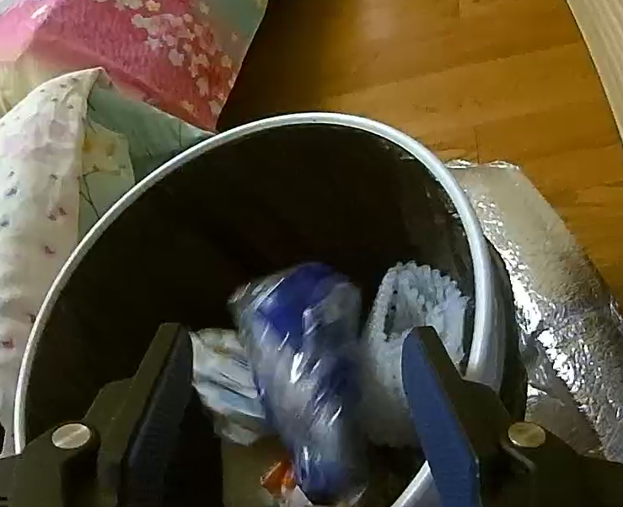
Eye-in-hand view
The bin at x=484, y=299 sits 12.7 cm from the camera.
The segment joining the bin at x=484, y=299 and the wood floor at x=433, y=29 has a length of 96.0 cm.
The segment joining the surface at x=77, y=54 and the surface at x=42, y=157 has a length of 40.3 cm.
